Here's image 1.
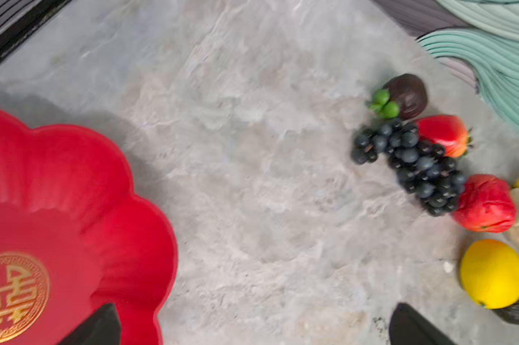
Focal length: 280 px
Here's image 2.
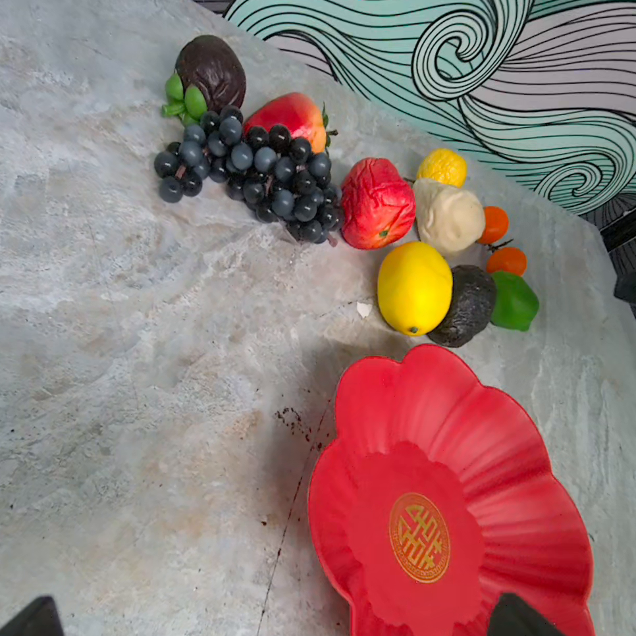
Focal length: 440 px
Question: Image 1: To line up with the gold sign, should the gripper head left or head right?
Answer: Left.

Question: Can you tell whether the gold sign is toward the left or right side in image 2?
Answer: Right.

